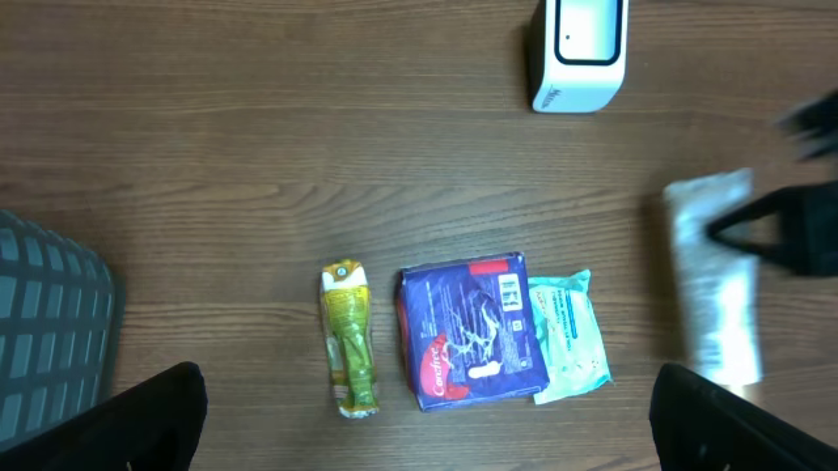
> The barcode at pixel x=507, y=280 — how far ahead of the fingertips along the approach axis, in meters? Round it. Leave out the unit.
0.27
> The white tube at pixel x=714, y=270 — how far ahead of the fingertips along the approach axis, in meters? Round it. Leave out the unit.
0.27
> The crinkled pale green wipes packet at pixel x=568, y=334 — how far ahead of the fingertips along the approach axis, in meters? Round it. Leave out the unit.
0.26
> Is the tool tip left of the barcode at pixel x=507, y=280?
yes
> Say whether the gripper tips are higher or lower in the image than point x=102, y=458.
higher
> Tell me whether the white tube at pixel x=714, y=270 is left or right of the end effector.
right
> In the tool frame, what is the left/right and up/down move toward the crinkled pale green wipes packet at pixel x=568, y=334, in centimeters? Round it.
right 15, then down 20
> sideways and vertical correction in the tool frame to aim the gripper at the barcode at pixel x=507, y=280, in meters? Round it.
right 0.08, then down 0.14
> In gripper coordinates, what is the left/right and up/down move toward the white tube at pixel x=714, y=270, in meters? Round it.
right 0.28, then down 0.13
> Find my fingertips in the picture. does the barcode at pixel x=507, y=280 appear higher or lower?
higher
